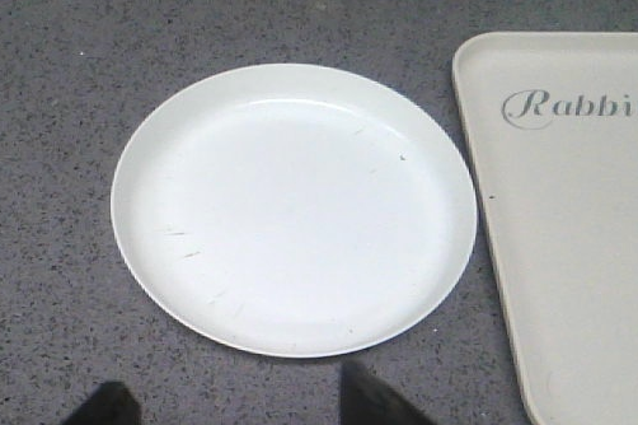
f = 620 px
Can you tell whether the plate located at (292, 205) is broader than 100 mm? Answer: Yes.
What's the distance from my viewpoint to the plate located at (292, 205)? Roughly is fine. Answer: 0.34 m.
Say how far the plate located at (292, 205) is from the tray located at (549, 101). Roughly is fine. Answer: 0.17 m.
